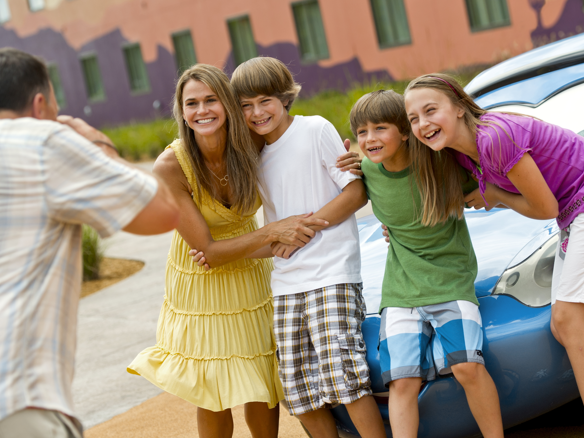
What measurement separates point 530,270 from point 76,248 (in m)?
1.80

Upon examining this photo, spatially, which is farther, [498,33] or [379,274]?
[498,33]

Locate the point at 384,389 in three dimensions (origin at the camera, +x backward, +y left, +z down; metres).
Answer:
(-3.13, -0.36, 0.67)

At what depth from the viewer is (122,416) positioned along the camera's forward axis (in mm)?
5274

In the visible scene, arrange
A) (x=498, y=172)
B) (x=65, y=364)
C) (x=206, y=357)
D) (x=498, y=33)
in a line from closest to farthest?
(x=65, y=364), (x=498, y=172), (x=206, y=357), (x=498, y=33)

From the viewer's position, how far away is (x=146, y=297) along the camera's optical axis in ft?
27.6

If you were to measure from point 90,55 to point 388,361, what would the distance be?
2504cm

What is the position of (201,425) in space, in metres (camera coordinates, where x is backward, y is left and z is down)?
(-3.53, 0.39, 0.91)

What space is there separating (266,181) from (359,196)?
426 mm

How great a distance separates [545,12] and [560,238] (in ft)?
45.7

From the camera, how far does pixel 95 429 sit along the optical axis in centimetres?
514

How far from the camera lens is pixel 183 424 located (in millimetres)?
4833

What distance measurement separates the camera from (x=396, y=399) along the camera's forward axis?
299 centimetres

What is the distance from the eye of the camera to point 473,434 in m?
3.06

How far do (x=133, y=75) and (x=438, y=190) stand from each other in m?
23.6

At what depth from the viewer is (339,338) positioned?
3.15 metres

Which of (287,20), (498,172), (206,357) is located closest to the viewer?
(498,172)

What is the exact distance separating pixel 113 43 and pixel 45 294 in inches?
960

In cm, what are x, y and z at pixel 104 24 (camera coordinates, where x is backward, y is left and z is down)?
(-2548, 589, -613)

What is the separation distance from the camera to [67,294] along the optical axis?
2192 millimetres

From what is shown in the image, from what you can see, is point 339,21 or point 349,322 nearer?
point 349,322

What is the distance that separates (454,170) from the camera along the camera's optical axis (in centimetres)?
314

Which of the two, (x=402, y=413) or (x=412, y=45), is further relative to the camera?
(x=412, y=45)
